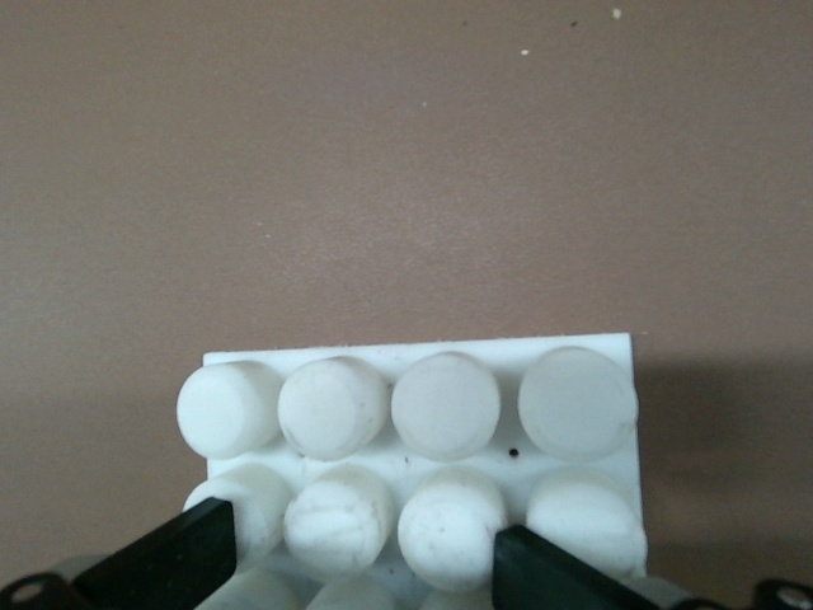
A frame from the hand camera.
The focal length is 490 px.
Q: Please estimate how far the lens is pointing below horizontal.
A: 75°
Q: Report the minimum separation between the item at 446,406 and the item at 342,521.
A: 1.6 centimetres
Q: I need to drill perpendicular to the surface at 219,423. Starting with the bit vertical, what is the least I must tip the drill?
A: 3°
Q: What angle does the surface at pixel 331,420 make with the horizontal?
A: 3°
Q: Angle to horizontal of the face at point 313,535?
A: 3°
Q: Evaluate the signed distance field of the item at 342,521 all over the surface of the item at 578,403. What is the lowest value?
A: 4.0 centimetres
